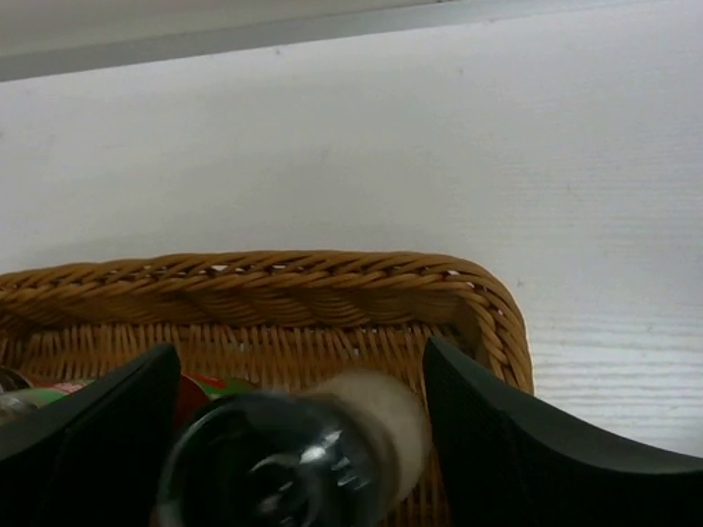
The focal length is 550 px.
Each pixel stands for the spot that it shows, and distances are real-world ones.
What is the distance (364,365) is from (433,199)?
0.100m

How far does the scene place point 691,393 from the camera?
25.3 cm

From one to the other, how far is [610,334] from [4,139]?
0.408 m

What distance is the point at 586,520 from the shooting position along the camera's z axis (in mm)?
58

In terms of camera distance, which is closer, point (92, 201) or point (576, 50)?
point (576, 50)

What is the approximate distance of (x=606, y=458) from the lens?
68 mm

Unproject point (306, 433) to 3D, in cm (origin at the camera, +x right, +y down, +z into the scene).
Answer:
(-1.1, 4.3, 13.6)

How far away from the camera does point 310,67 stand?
345 millimetres

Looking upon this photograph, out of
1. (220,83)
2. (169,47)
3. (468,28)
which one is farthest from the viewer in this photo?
(169,47)

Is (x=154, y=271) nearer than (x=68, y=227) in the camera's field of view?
Yes

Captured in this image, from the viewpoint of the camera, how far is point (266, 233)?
0.316m

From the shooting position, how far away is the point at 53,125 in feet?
1.220

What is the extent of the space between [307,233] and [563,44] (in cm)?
18.0

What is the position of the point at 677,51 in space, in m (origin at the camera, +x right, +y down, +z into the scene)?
(0.175, -0.114, 0.305)

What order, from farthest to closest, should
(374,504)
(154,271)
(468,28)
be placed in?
(468,28) > (154,271) > (374,504)

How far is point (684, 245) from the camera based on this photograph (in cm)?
27.4

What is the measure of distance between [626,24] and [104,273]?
31.2cm

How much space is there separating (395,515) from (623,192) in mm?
197

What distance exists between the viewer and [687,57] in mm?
303

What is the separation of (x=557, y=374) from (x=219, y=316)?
0.558ft

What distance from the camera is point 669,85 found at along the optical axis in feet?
0.985

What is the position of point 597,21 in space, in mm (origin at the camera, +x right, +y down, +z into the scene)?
(139, -137, 319)
